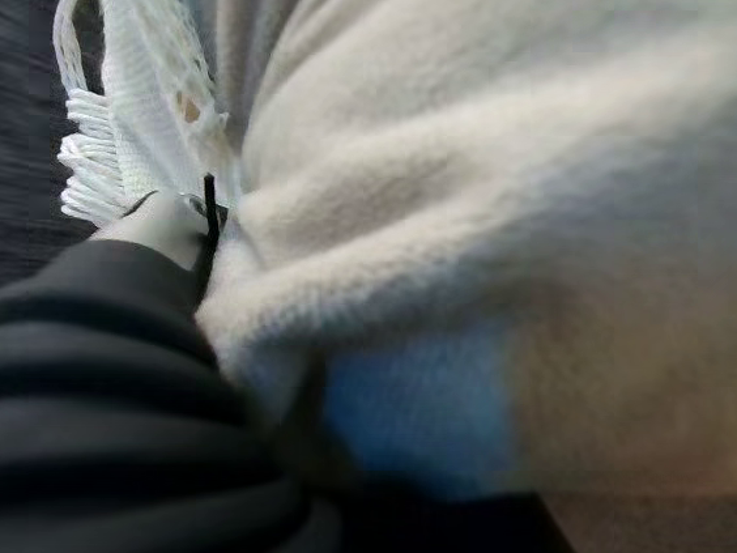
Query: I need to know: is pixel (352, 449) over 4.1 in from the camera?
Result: nope
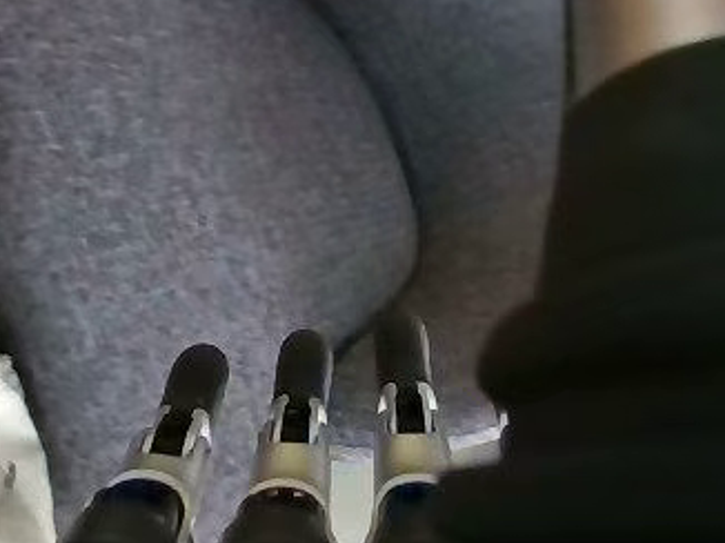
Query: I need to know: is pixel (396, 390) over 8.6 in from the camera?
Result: nope
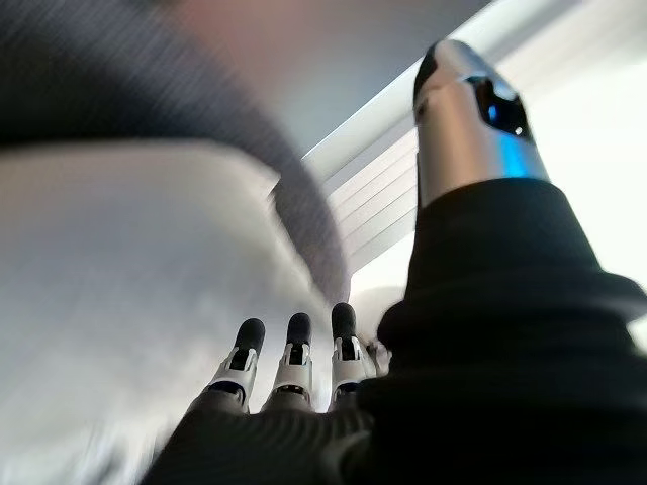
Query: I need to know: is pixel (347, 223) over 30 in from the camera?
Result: yep
